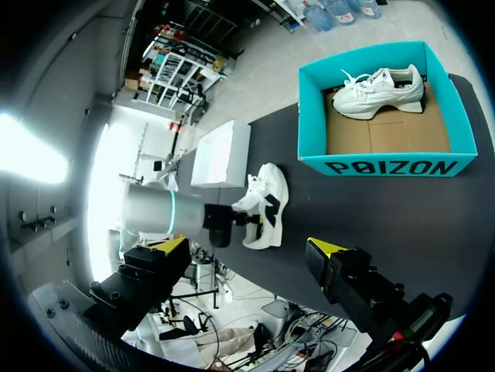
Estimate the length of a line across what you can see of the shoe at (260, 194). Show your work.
Real span ≈ 27.9 cm
Opposite edges: (252, 248), (266, 164)
Span in pixels = sqrt((266 - 252)^2 + (248 - 164)^2) = 85 px
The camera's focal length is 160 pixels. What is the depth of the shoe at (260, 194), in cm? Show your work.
Depth = focal length * real span / span in pixels = 160 * 27.9 / 85 = 52.5 cm
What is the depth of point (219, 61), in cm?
261.8
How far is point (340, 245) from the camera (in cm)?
36.6
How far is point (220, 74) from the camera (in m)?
2.89
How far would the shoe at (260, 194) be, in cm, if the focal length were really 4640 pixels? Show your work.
Depth = focal length * real span / span in pixels = 4640 * 27.9 / 85 = 1523.0 cm
